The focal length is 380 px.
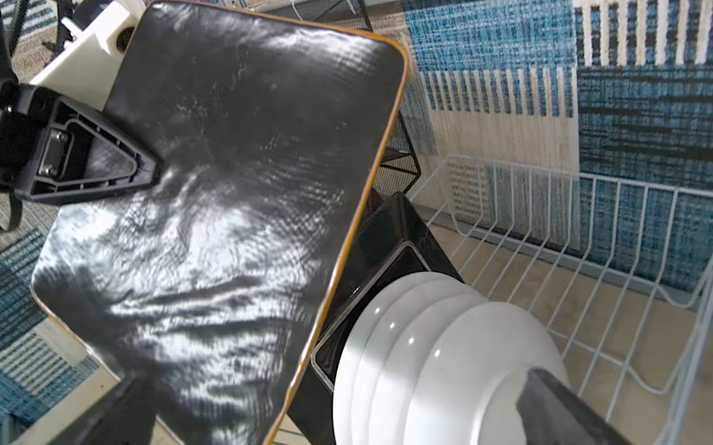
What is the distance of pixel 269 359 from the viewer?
0.175 meters

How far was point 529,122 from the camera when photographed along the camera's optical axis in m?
0.489

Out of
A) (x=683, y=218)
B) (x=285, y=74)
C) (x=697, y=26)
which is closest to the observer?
(x=285, y=74)

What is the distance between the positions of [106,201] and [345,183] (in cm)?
16.4

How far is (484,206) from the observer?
627 mm

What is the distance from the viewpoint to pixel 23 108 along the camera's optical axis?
21.5 centimetres

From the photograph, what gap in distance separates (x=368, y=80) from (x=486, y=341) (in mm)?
225

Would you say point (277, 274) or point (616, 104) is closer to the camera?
point (277, 274)

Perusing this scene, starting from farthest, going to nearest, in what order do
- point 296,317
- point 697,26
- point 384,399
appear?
point 697,26
point 384,399
point 296,317

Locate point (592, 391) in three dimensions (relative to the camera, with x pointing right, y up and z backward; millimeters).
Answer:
(242, -160, -421)

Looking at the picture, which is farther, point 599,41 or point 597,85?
point 597,85

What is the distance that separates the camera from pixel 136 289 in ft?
0.690

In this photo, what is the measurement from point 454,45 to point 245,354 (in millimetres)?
456

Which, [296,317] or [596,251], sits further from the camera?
[596,251]

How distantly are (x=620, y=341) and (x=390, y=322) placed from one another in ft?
0.945

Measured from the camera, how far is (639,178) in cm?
44.1

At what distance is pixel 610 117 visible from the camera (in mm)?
420

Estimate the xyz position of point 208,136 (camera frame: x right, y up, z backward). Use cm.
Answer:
(-8.7, 4.8, -21.3)

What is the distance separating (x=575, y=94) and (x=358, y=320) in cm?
34.0

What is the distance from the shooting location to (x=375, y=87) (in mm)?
175

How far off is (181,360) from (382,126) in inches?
5.73

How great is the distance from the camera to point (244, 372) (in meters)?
0.178

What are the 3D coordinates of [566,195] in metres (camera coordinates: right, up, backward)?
(0.276, 0.036, -0.514)
